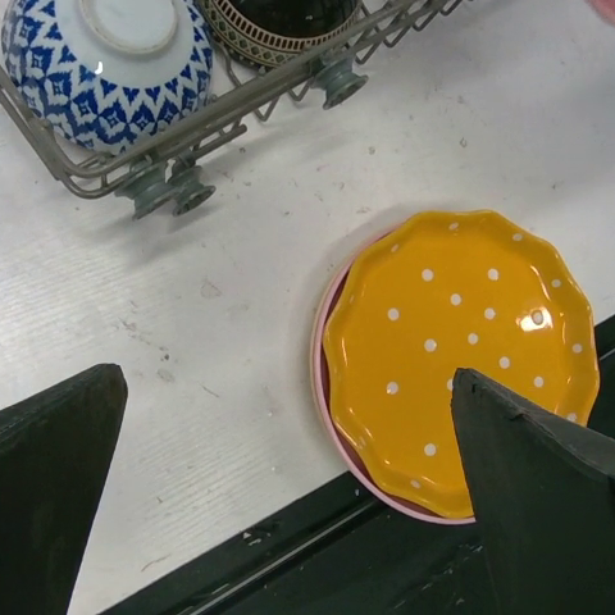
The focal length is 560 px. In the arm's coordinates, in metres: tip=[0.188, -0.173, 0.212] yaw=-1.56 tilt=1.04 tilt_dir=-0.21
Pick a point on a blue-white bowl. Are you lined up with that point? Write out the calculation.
Blue-white bowl: pixel (106, 58)
Where the gripper would land, going straight down: (184, 376)
Offset right in the picture ≈ -0.053 m
Offset up in the picture ≈ 0.159 m
Picture right, in the arm's axes = (cos(yaw), sin(yaw)) = (cos(-1.56), sin(-1.56)) = (0.011, -1.000)
Picture up, in the arm's axes = (-sin(yaw), cos(yaw)) = (1.000, 0.011)
Move = offset right × picture right + offset up × picture up = -0.053 × (0.011, -1.000) + 0.159 × (1.000, 0.011) = (0.158, 0.055) m
New position = tip + move = (0.188, -0.173) + (0.158, 0.055) = (0.346, -0.118) m
Distance to move = √(0.158² + 0.055²) = 0.167 m
Lined up (within 0.02 m)? 0.167 ≥ 0.02, so no
